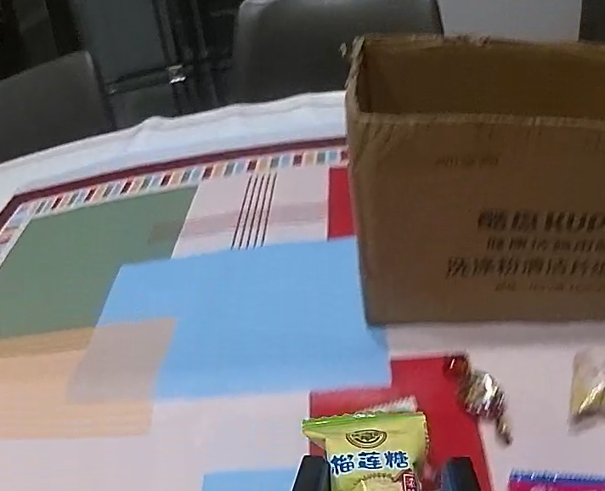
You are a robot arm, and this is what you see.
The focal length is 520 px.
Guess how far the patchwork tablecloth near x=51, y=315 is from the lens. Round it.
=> 41cm
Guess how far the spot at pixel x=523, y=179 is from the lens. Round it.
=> 25cm
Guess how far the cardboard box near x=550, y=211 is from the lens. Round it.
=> 26cm
